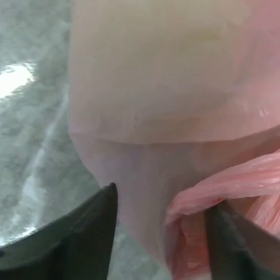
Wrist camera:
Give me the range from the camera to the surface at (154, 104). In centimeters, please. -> It's roughly 17.1 cm from the lens.
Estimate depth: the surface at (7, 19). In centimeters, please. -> The camera is 18.8 cm from the surface at (7, 19).
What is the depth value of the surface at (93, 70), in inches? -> The surface at (93, 70) sits about 7.5 in away.
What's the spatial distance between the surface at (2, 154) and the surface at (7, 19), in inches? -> Approximately 2.9 in.
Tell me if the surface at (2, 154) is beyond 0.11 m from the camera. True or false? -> True.
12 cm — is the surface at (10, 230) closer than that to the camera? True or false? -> False.
